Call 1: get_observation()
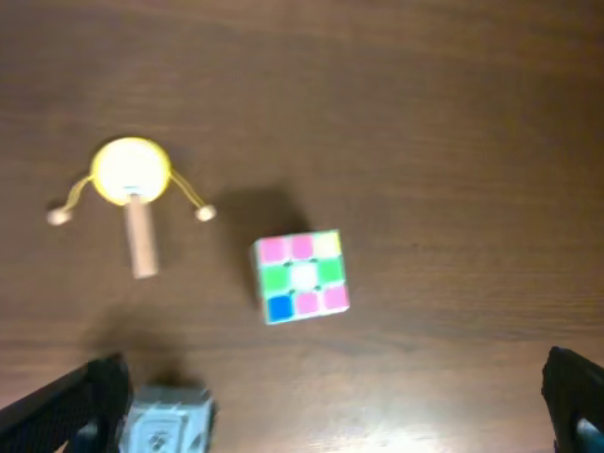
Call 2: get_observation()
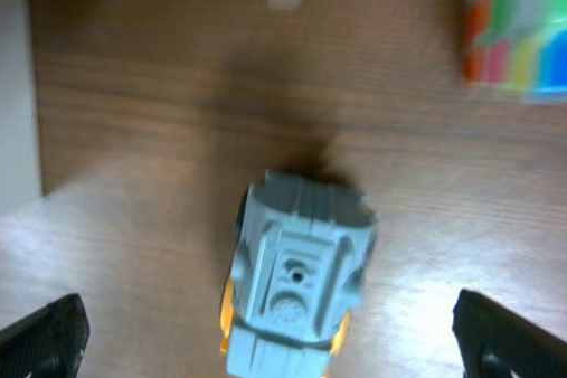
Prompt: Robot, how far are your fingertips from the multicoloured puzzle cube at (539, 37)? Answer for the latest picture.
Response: I estimate 0.12 m.

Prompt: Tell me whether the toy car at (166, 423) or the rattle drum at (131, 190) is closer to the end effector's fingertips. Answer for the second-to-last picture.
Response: The toy car.

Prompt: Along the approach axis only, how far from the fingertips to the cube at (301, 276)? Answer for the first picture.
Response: About 0.17 m.

